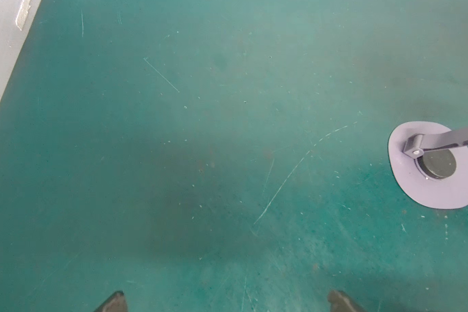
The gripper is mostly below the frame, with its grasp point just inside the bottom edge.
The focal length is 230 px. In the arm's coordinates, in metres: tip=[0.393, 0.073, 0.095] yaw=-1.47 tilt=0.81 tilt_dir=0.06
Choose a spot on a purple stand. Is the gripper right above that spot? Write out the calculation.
Purple stand: pixel (450, 193)
Where the gripper would land: (220, 288)
Gap right in the picture ≈ 0.209 m
Gap up in the picture ≈ 0.072 m
Picture right, in the arm's axes = (cos(yaw), sin(yaw)) = (cos(-1.47), sin(-1.47)) = (0.101, -0.995)
Picture up, in the arm's axes = (-sin(yaw), cos(yaw)) = (0.995, 0.101)
Move = gap right * picture right + gap up * picture up = 0.209 * (0.101, -0.995) + 0.072 * (0.995, 0.101) = (0.093, -0.201) m
Goal = tip + move = (0.393, 0.073) + (0.093, -0.201) = (0.486, -0.128) m
Length of the move = sqrt(0.093^2 + (-0.201)^2) = 0.221 m
Lined up (within 0.02 m)? 0.221 >= 0.02, so no
